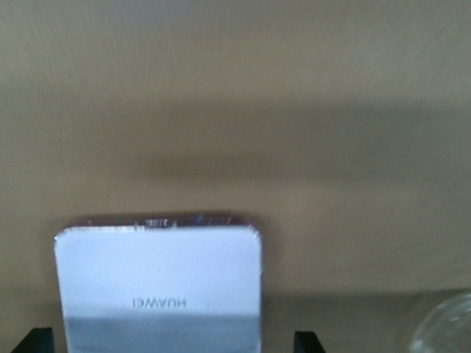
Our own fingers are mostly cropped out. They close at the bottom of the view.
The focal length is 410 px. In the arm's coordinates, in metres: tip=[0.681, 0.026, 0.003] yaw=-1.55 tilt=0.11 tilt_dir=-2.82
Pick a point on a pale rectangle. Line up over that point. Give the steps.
Pale rectangle: pixel (158, 322)
Spot straight below the gripper: (178, 340)
Gap right in the image ≈ -0.007 m
Gap up in the image ≈ 0.014 m
Image right, in the arm's axes = (cos(yaw), sin(yaw)) = (cos(-1.55), sin(-1.55)) = (0.021, -1.000)
Image up, in the arm's axes = (-sin(yaw), cos(yaw)) = (1.000, 0.021)
Move = gap right × image right + gap up × image up = -0.007 × (0.021, -1.000) + 0.014 × (1.000, 0.021) = (0.014, 0.007) m
New position = tip + move = (0.681, 0.026) + (0.014, 0.007) = (0.695, 0.033) m
Length of the move = √(0.014² + 0.007²) = 0.016 m
Lined up already (within 0.02 m)? 0.016 < 0.02, so yes
